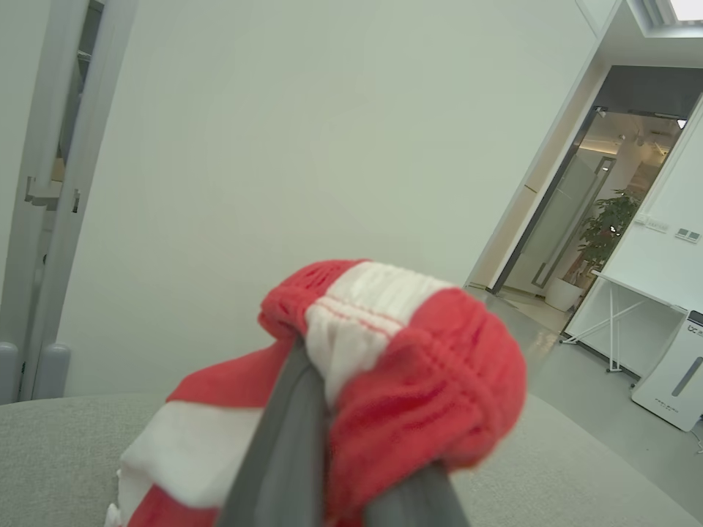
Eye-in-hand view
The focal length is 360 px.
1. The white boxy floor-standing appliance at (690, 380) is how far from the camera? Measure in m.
2.368 metres
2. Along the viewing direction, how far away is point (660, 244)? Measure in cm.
293.7 centimetres
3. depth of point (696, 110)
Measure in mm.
2954 millimetres
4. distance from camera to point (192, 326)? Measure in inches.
25.7 inches
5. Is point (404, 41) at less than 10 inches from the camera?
no
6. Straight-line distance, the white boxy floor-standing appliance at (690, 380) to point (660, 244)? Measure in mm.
1102 millimetres
